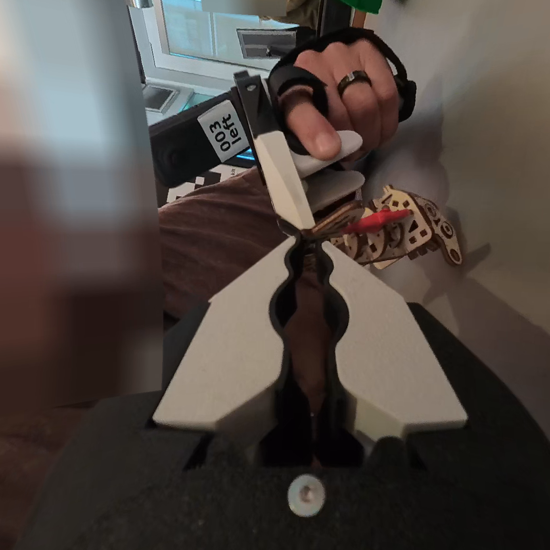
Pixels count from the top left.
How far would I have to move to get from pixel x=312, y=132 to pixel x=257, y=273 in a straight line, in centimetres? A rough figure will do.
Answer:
10
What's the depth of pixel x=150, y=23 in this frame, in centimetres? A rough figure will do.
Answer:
468
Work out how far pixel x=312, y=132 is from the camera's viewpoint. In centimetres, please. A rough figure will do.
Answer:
17
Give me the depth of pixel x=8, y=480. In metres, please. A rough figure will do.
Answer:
0.31
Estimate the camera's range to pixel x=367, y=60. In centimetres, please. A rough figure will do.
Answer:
21
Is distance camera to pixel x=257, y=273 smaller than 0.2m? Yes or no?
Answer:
Yes.
